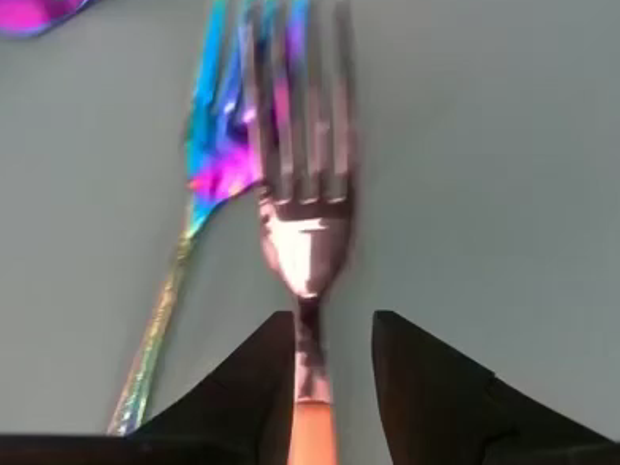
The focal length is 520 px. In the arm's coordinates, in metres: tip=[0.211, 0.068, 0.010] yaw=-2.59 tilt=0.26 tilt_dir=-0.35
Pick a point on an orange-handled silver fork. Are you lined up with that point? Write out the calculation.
Orange-handled silver fork: pixel (305, 195)
Where the gripper would land: (339, 299)
Error right in the image: about -0.009 m
Error up in the image: about 0.028 m
Image right, in the arm's axes = (cos(yaw), sin(yaw)) = (cos(-2.59), sin(-2.59)) = (-0.852, -0.524)
Image up, in the arm's axes = (-sin(yaw), cos(yaw)) = (0.524, -0.852)
Move = error right * image right + error up * image up = -0.009 * (-0.852, -0.524) + 0.028 * (0.524, -0.852) = (0.022, -0.019) m
Goal = tip + move = (0.211, 0.068) + (0.022, -0.019) = (0.233, 0.049) m
Distance to move = sqrt(0.022^2 + (-0.019)^2) = 0.029 m
Lined up (within 0.02 m)? 0.029 >= 0.02, so no
